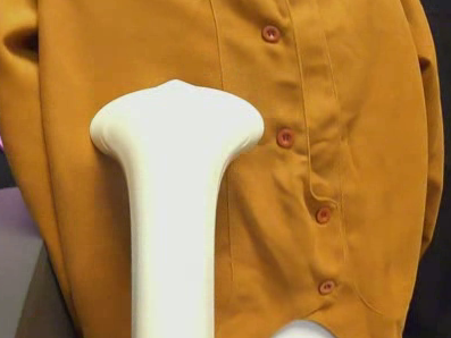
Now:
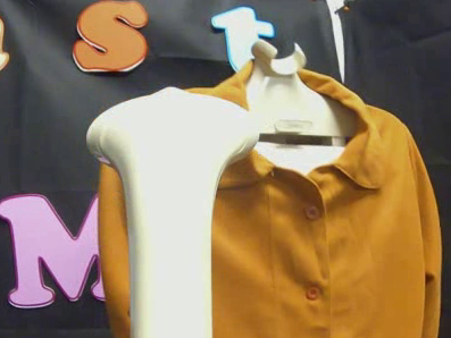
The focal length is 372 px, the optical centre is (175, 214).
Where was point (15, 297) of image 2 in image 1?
out of view
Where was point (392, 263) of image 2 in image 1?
[371, 29]
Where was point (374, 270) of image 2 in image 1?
[351, 31]
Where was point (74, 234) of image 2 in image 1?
hidden
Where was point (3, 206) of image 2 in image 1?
out of view
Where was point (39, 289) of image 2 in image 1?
out of view
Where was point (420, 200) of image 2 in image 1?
out of view
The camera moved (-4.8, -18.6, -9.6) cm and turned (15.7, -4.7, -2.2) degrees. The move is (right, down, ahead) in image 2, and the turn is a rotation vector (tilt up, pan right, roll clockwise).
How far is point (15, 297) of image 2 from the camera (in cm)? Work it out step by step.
In image 1: out of view, so can't triangulate
Depth by eye ≈ 83.0 cm
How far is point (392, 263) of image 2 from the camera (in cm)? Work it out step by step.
In image 1: (371, 29)
Lens distortion: too large to triangulate
Depth by eye ≈ 40.7 cm
